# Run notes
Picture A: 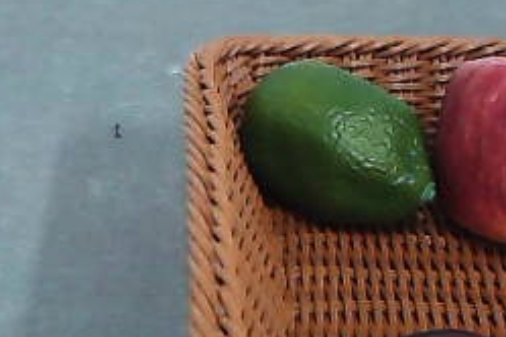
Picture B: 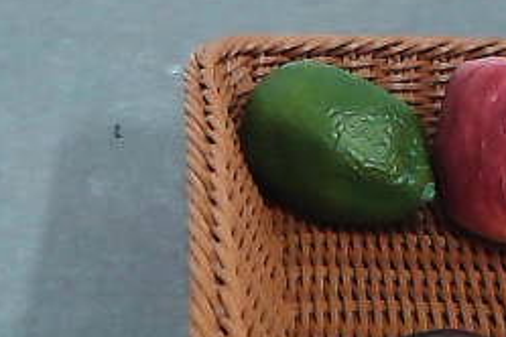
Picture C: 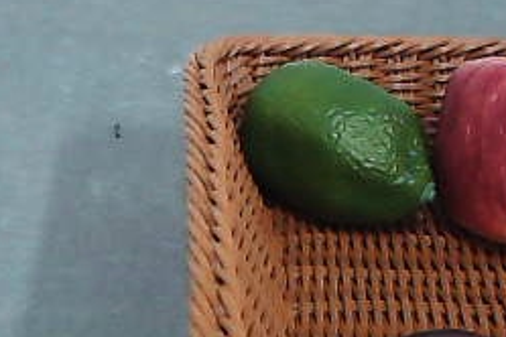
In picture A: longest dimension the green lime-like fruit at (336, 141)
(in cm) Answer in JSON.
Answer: {"value_cm": 8.2}
